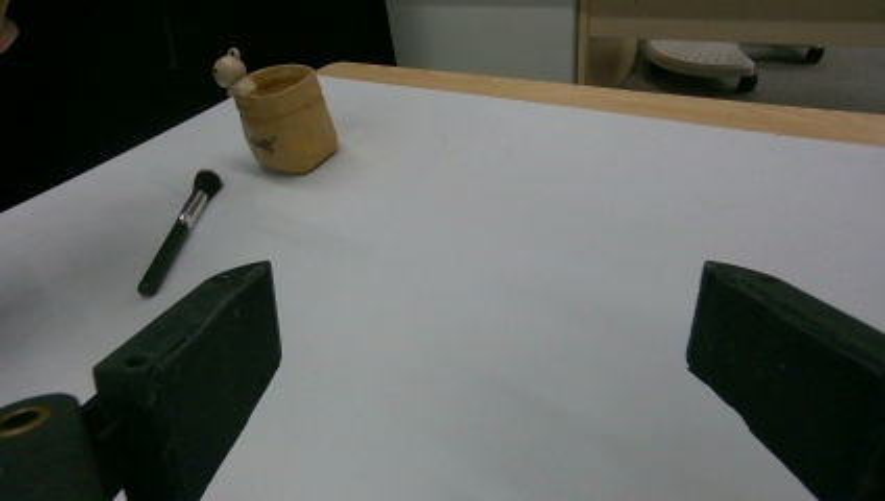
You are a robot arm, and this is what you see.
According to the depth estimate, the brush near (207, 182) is 41cm from the camera.
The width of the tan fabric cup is 8cm.
